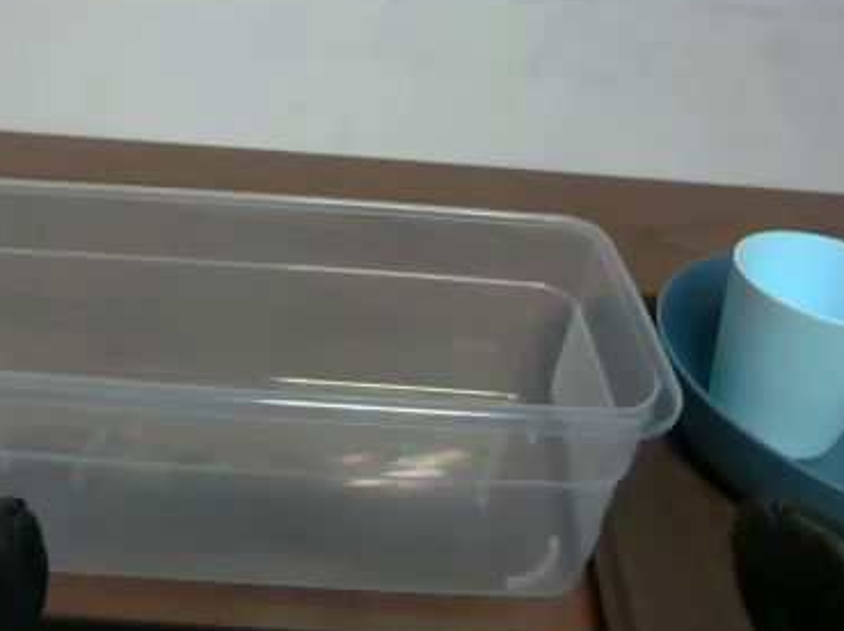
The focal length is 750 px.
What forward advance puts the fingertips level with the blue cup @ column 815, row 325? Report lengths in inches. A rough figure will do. Approximately 7 inches.
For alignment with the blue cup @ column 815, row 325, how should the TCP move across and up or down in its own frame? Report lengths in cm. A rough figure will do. 17 centimetres to the right, 7 centimetres down.
